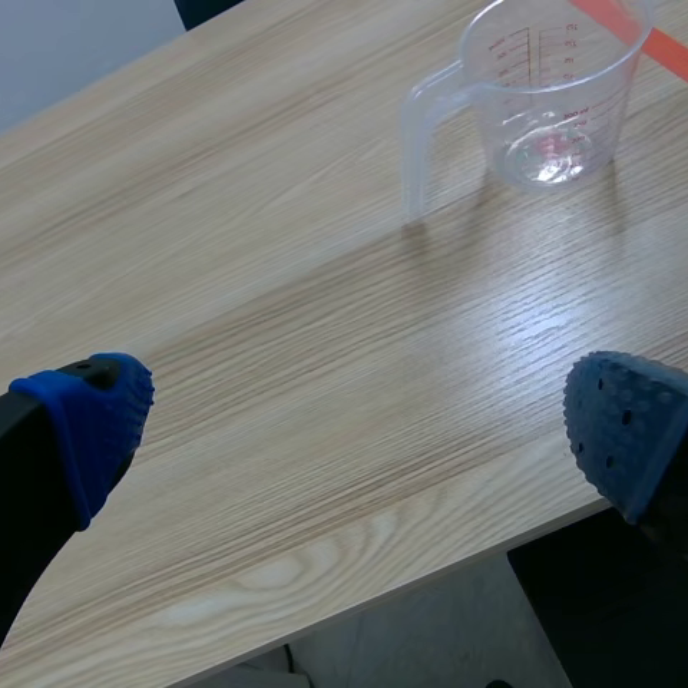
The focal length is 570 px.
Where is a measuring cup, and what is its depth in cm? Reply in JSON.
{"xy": [543, 70], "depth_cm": 33.8}
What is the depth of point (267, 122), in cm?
46.8
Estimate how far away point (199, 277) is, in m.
0.40
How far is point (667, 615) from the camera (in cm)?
42.6
